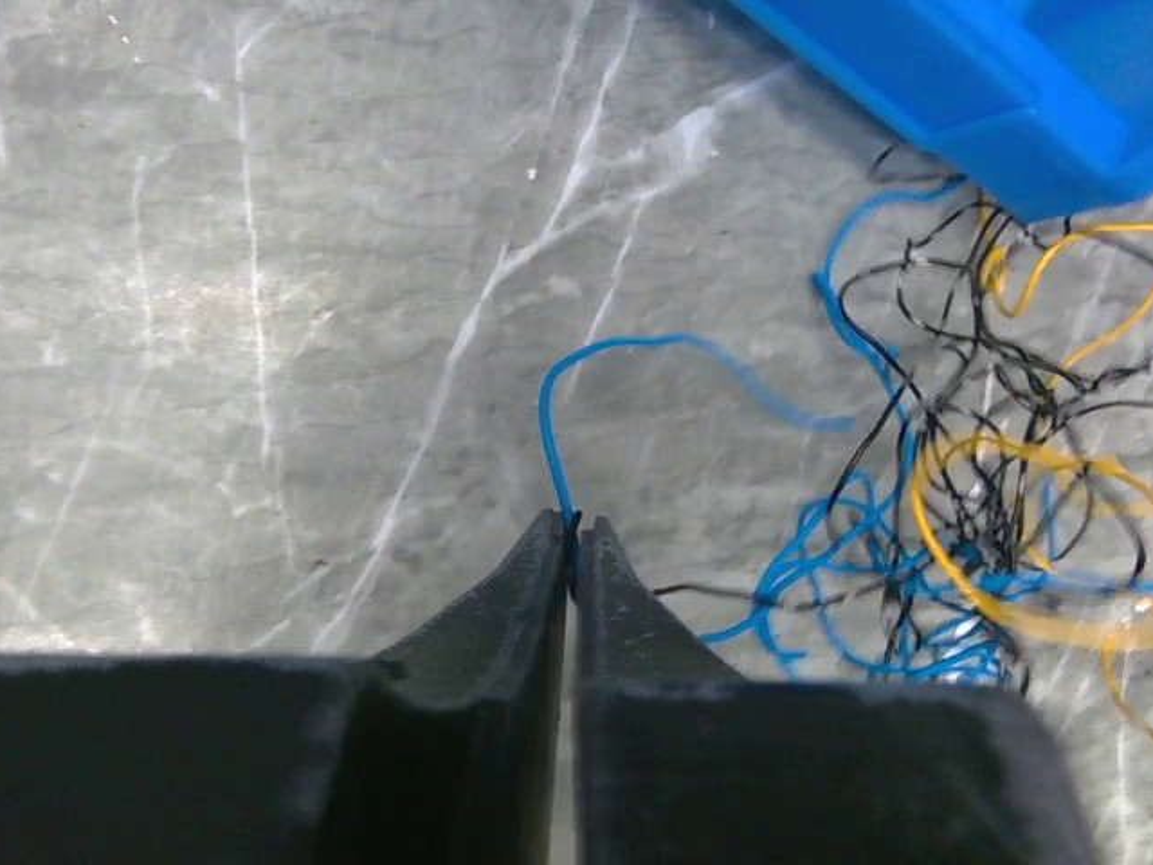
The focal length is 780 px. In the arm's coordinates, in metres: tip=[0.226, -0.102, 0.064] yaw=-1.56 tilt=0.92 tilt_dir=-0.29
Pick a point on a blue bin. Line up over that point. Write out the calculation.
Blue bin: pixel (1074, 98)
Going straight down, the gripper lands at: (509, 499)
Gap right in the image ≈ 0.115 m
Gap up in the image ≈ 0.095 m
Image right, in the arm's axes = (cos(yaw), sin(yaw)) = (cos(-1.56), sin(-1.56)) = (0.011, -1.000)
Image up, in the arm's axes = (-sin(yaw), cos(yaw)) = (1.000, 0.011)
Move = gap right * image right + gap up * image up = 0.115 * (0.011, -1.000) + 0.095 * (1.000, 0.011) = (0.096, -0.114) m
Target = tip + move = (0.226, -0.102) + (0.096, -0.114) = (0.322, -0.216) m
Length of the move = sqrt(0.096^2 + (-0.114)^2) = 0.149 m
Lined up to begin with (within 0.02 m)? 0.149 >= 0.02, so no
